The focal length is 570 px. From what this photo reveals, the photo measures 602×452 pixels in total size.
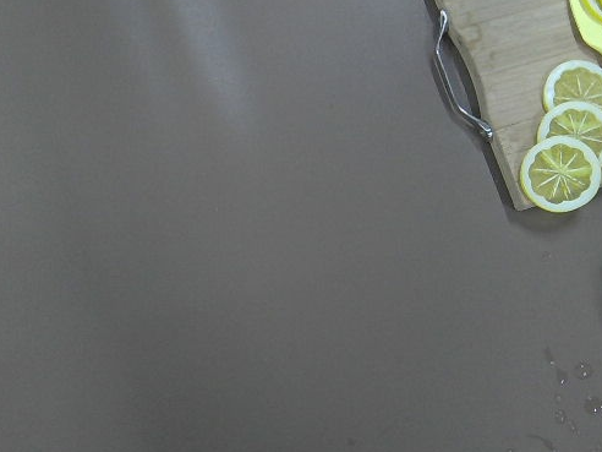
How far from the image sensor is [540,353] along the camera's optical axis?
42.2cm

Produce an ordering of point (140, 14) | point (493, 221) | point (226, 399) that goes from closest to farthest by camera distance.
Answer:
1. point (226, 399)
2. point (493, 221)
3. point (140, 14)

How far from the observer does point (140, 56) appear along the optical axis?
483 mm

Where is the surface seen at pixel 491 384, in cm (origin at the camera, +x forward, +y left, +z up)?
(41.8, -14.2, -11.8)

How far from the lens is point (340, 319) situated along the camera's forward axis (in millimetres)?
431

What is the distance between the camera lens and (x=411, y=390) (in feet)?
1.370

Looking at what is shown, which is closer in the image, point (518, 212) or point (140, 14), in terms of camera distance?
point (518, 212)

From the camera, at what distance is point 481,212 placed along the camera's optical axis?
1.468 ft

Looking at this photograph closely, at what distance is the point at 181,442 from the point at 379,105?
0.996 feet

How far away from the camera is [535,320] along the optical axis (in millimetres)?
428

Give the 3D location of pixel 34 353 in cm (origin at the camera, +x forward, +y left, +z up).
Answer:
(42.8, 20.1, -9.6)

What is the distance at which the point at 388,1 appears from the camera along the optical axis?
49.0 cm

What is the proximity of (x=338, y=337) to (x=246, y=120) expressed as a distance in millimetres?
189

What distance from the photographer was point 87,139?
1.533 feet

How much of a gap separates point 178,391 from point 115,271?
0.105m

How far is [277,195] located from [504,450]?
256 mm

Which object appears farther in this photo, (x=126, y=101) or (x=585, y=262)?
(x=126, y=101)

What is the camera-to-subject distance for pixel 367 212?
44.9 cm

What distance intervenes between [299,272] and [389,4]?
0.790 feet

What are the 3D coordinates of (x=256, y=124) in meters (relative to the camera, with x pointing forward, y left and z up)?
(0.467, 0.036, 0.082)

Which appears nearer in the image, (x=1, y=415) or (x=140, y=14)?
(x=1, y=415)

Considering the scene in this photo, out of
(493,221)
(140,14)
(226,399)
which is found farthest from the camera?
(140,14)

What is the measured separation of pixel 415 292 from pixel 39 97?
0.343 m
